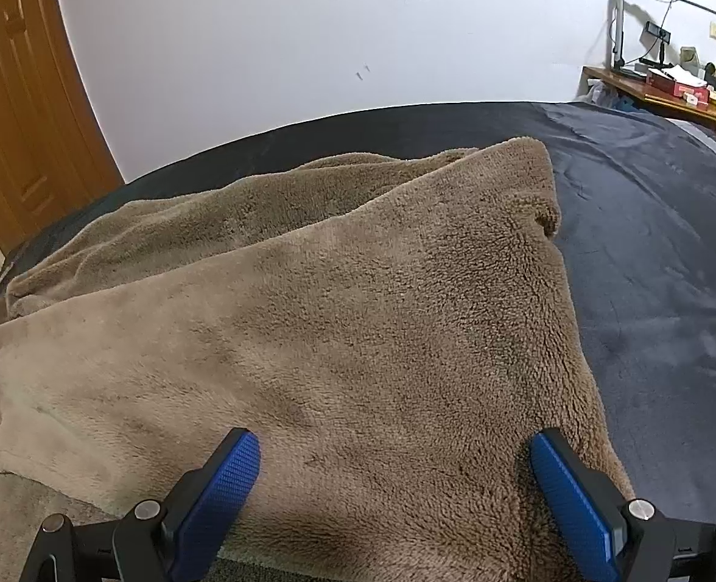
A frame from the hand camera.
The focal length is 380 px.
Comparing the spot at column 467, row 114 with the spot at column 342, row 450, the object at greater depth is the spot at column 467, row 114.
Comparing the spot at column 254, row 400 with the spot at column 386, row 556, the object at greater depth is the spot at column 254, row 400.
Comparing the spot at column 531, row 327 with the spot at column 234, row 370, the object at greater depth is the spot at column 234, row 370.
In camera coordinates, the spot at column 509, row 238 has a depth of 5.0 inches.
The vector from the spot at column 467, row 114 to the spot at column 509, row 238 has a length of 12.0 inches.
